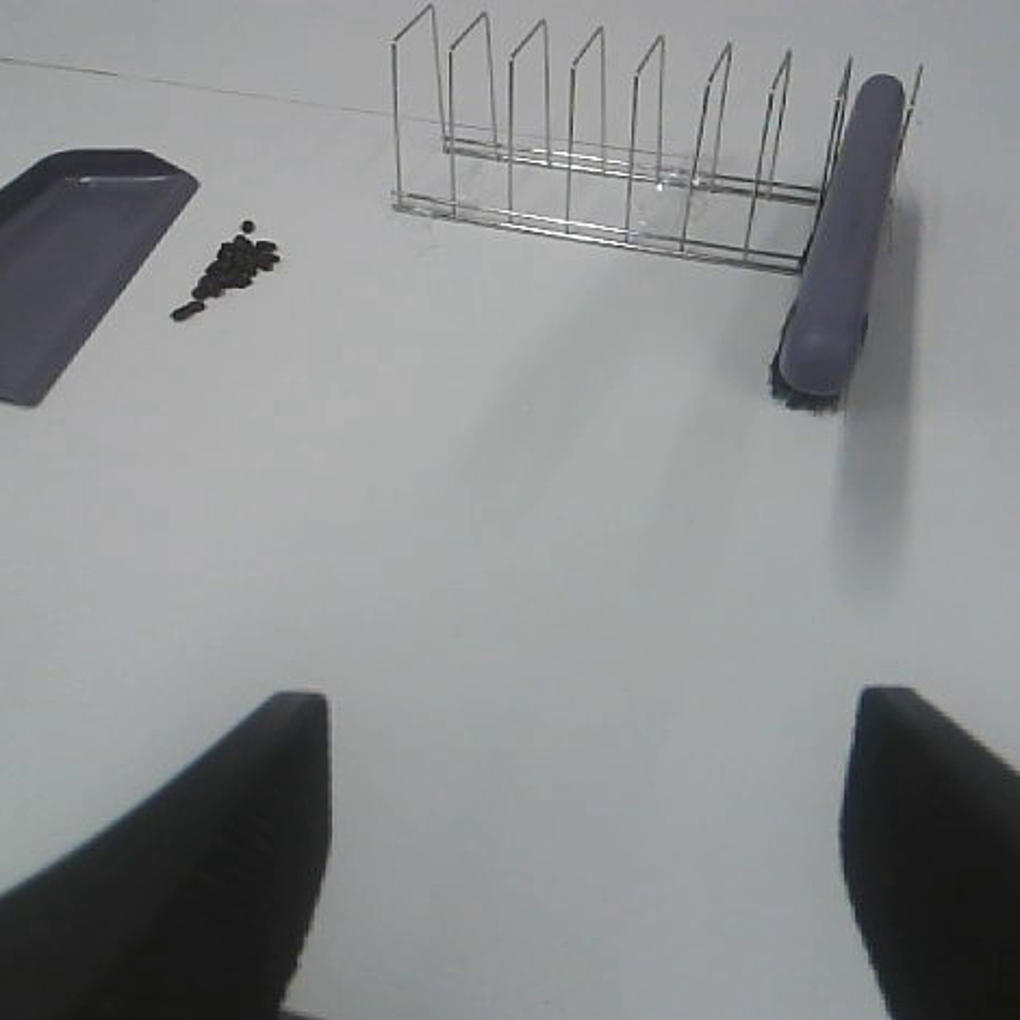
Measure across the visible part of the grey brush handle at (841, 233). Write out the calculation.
Real size: about 2.9 cm
Edge pixels: (817, 226), (877, 244)
Size in the image = sqrt((877 - 817)^2 + (244 - 226)^2) = 63 px
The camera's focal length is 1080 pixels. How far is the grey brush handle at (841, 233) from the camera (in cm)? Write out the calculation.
Depth = focal length * real size / size in the image = 1080 * 2.9 / 63 = 49.7 cm
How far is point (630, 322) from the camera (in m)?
0.60
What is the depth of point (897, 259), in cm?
64.8
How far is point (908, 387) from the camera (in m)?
0.56
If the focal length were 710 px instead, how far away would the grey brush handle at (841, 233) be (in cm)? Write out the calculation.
Depth = focal length * real size / size in the image = 710 * 2.9 / 63 = 32.7 cm
